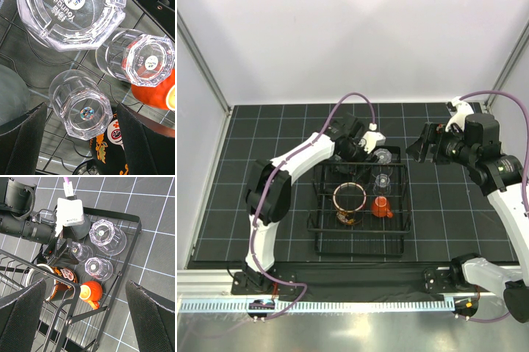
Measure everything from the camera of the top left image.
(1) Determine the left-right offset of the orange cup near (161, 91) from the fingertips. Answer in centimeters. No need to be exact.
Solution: 9 cm to the right.
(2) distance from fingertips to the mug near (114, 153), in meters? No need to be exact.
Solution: 0.07 m.
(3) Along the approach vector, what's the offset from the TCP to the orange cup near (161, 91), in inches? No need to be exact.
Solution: 1 in.
